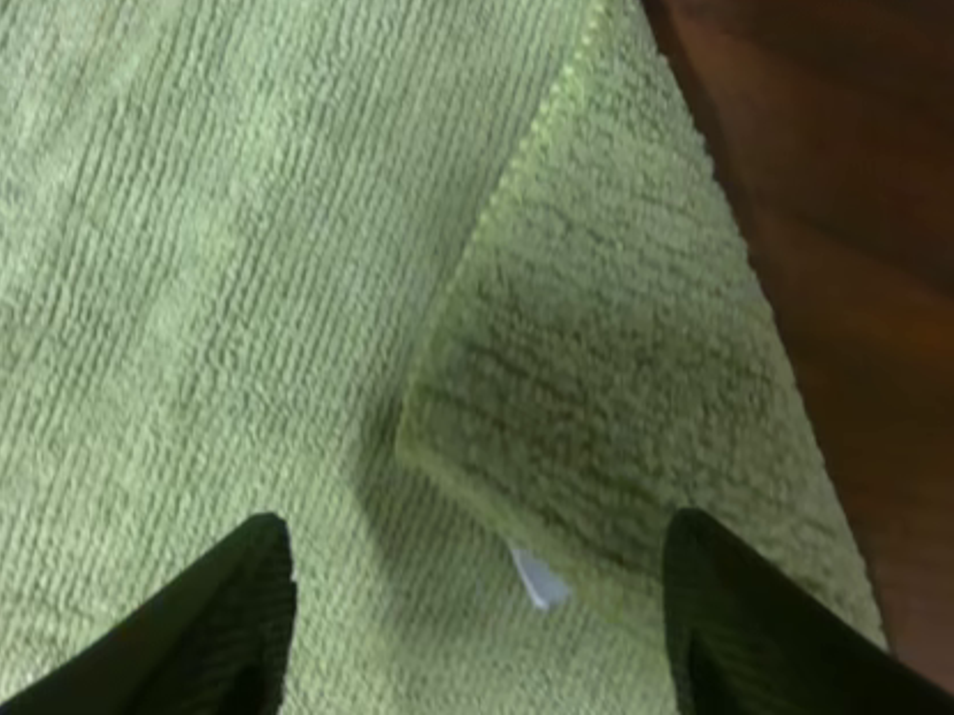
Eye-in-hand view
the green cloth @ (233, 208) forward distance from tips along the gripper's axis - 0.044 m
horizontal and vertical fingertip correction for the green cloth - Left by 0.038 m / up by 0.034 m
